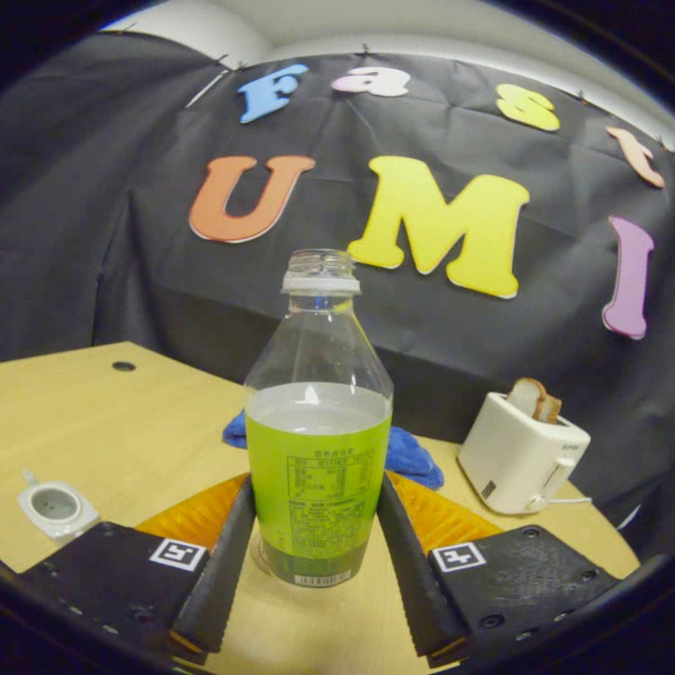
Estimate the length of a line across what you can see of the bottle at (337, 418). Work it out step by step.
Actual span: about 5.4 cm
Edges: (246, 418), (390, 418)
Apparent span = 390 - 246 = 144 px
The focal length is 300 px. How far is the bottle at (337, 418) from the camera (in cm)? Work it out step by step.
Depth = focal length * actual span / apparent span = 300 * 5.4 / 144 = 11.2 cm
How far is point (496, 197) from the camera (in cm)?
50.9
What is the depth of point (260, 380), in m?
0.109
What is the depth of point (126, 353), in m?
0.674
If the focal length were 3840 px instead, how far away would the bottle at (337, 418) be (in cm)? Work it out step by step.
Depth = focal length * actual span / apparent span = 3840 * 5.4 / 144 = 144.0 cm
